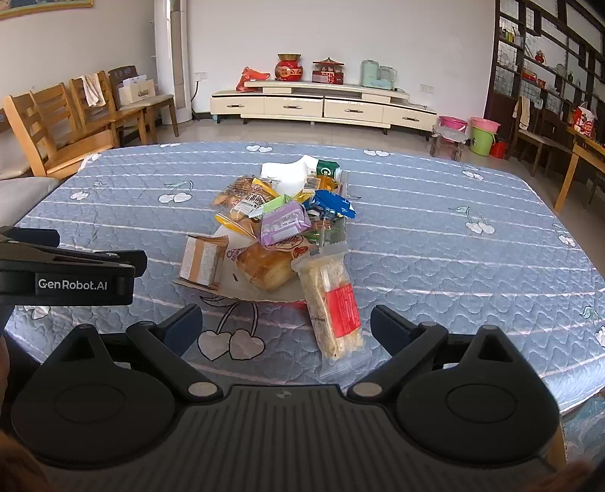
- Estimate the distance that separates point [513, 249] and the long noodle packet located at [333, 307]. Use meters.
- Roughly 0.37 m.
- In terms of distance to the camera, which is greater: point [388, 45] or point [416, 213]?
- Point [388, 45].
